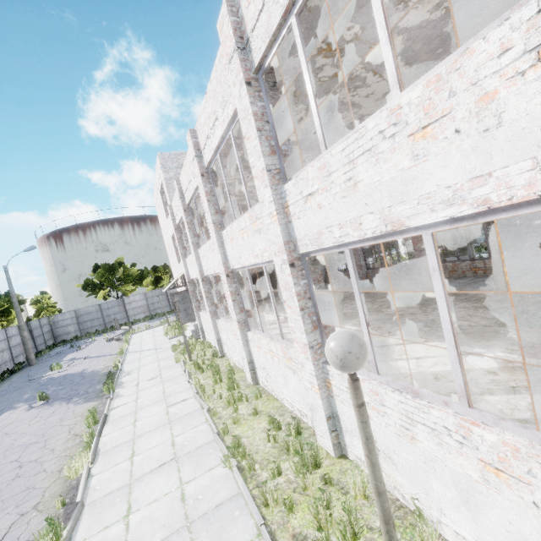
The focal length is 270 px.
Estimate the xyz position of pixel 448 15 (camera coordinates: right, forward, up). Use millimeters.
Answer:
(3461, 5262, 4958)

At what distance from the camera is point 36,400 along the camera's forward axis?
1366 centimetres

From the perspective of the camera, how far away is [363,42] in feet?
17.8

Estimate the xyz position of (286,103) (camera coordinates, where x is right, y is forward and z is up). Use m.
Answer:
(0.42, 6.95, 4.29)

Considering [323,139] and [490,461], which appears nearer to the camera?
[490,461]

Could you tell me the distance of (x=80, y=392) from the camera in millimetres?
13180

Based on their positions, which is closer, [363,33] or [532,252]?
[363,33]

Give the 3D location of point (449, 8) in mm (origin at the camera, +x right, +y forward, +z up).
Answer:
(3354, 5074, 4924)

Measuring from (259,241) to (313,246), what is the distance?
2.17m

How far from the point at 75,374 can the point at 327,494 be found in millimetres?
18349

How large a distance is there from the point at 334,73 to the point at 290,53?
145cm

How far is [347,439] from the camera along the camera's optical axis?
5.18 m

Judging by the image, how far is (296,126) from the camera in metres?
8.33

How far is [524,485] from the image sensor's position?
8.42ft

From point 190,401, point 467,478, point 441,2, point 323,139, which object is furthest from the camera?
point 190,401

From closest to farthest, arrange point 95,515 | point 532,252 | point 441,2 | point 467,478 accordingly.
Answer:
point 467,478 → point 441,2 → point 95,515 → point 532,252

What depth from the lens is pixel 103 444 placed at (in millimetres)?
7973

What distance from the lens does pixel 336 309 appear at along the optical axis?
12188 millimetres

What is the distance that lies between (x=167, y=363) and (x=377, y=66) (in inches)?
589

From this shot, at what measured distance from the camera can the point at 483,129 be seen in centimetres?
221

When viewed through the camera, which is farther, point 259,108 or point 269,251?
point 269,251

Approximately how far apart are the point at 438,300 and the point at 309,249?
2.24 metres

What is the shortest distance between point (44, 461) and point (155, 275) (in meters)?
41.0
